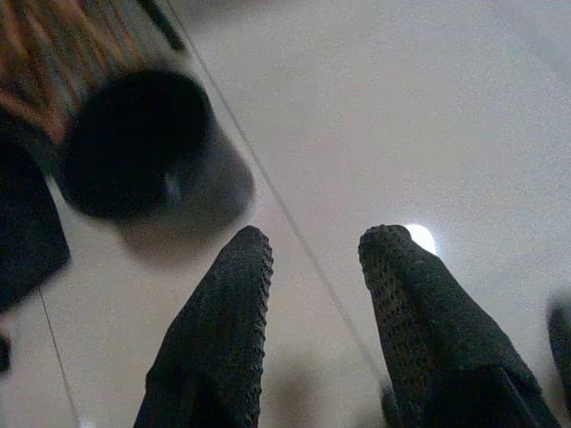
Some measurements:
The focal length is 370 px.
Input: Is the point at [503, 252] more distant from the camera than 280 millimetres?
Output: yes
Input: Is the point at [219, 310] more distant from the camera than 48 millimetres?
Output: yes
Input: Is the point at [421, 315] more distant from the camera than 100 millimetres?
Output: no
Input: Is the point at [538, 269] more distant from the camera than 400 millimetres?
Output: yes
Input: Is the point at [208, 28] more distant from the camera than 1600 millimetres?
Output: no
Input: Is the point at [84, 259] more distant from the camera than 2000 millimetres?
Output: no
